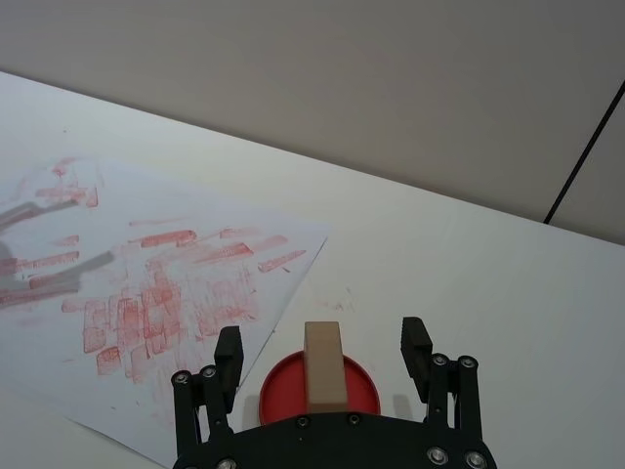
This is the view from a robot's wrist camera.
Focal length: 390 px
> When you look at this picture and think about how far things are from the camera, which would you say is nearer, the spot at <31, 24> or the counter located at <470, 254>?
The counter located at <470, 254>
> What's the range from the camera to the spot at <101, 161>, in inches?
Approximately 14.9 inches
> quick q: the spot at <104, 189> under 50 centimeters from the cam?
Yes
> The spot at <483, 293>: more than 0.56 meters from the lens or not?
No
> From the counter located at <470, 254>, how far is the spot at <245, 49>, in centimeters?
Approximately 30.7 centimeters
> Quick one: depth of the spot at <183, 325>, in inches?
Approximately 9.6 inches
